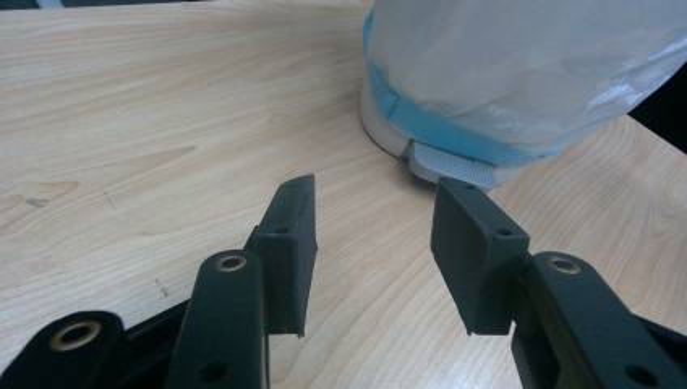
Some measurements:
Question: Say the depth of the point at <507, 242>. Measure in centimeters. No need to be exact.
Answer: Roughly 7cm.

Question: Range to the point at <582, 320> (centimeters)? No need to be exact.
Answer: Roughly 5cm.

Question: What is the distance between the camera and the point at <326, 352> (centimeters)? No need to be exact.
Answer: Roughly 19cm.

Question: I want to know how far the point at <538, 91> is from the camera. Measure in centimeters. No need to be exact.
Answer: Roughly 21cm.

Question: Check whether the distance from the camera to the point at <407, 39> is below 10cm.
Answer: No.

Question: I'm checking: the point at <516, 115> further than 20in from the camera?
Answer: No.

